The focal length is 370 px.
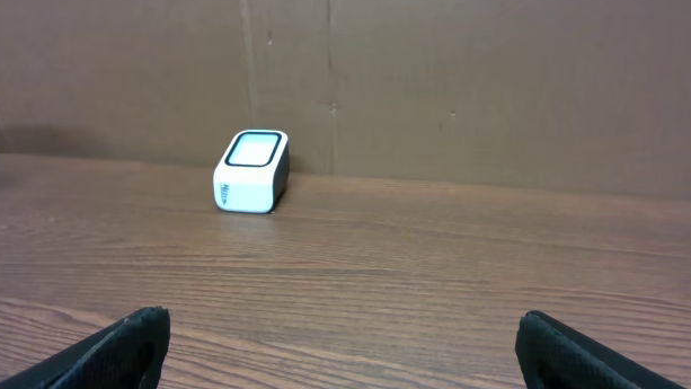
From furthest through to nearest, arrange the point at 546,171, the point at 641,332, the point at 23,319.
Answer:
the point at 546,171 > the point at 23,319 > the point at 641,332

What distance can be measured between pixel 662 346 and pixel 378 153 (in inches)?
16.86

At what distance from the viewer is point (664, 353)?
299mm

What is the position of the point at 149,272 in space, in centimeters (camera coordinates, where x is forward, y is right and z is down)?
(40.8, -22.0, 8.7)

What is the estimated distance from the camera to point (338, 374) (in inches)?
11.33

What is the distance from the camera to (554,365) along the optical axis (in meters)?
0.079

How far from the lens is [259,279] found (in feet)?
1.294

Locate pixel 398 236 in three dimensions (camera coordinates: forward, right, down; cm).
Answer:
(46.7, 6.8, 5.3)

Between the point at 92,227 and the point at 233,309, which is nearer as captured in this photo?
the point at 233,309

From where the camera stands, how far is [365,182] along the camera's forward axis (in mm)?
624

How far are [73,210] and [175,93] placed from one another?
260 mm

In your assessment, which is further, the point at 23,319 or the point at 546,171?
the point at 546,171

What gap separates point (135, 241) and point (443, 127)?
1.544 ft

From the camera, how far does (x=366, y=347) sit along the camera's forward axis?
12.25 inches

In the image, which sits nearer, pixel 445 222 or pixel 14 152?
pixel 445 222

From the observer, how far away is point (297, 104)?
61.9 centimetres

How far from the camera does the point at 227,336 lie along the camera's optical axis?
0.324m

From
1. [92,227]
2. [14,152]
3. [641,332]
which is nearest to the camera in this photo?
[641,332]

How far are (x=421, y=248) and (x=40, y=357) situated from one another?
0.382 metres

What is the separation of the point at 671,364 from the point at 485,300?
0.143 metres

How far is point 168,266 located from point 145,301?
0.189 feet

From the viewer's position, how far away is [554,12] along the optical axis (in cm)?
48.2

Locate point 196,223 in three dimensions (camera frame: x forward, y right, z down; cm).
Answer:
(50.6, -20.6, 4.1)
